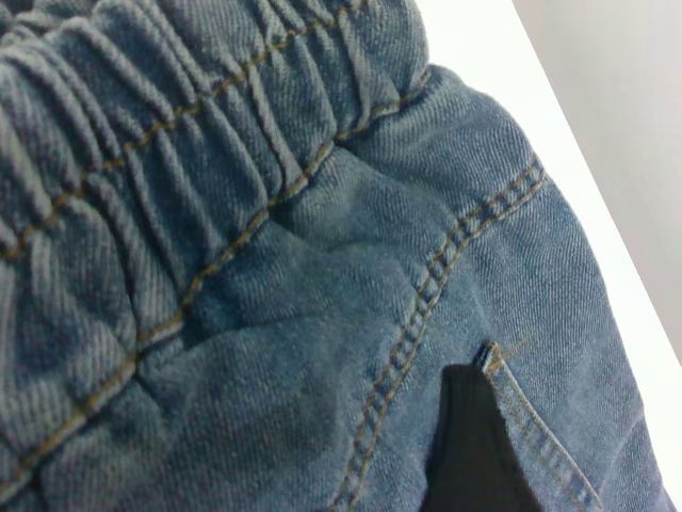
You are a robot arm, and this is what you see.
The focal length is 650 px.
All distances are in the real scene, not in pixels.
the spot at (494,443) distance from the spot at (486,430) ... 0.3cm
the spot at (489,445) camera depth ... 9.7cm
the spot at (494,443) depth ... 9.8cm
